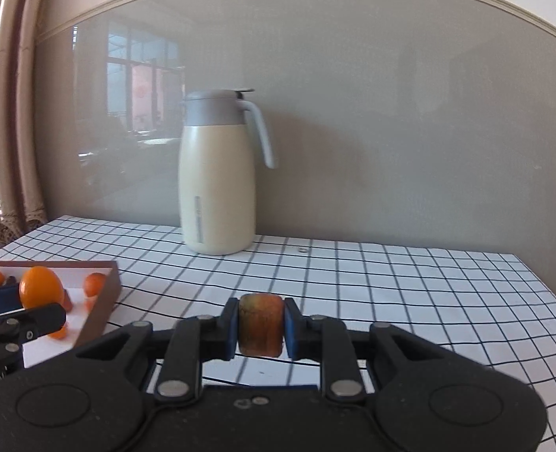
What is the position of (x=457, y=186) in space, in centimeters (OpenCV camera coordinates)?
(36.8, -8.3, 51.7)

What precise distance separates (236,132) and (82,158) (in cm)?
48.2

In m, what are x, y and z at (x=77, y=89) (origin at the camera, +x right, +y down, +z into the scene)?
(-0.518, -0.364, 0.575)

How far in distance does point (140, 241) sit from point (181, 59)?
1.278 ft

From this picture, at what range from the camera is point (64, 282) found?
0.36 meters

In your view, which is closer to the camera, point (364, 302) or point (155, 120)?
point (364, 302)

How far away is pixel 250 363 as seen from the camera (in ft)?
0.91

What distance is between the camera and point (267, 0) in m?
0.46

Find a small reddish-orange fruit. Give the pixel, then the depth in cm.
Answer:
[260, 324], 11.7 cm

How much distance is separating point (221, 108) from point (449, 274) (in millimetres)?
475

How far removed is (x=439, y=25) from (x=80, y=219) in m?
0.95

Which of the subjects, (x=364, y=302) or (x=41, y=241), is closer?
(x=364, y=302)

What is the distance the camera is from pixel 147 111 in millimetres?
572

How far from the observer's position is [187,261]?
0.48 m

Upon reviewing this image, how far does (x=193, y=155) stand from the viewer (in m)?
0.45

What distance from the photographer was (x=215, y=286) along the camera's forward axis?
413 millimetres

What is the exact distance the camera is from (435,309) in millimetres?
363

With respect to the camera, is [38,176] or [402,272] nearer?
[402,272]
